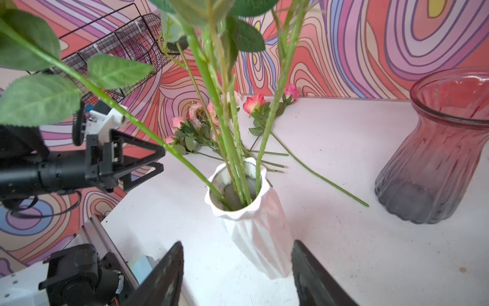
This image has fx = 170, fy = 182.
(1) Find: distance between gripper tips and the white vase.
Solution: 9.0 cm
